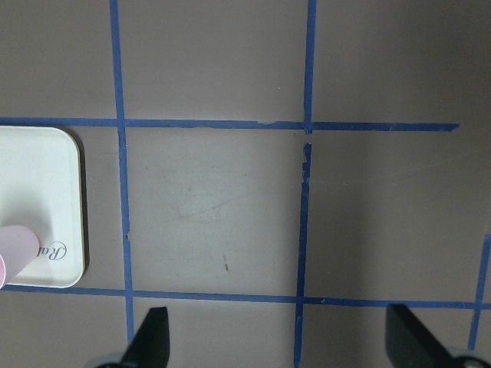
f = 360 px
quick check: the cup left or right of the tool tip From what I can see, left.
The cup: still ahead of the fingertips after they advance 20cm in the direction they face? yes
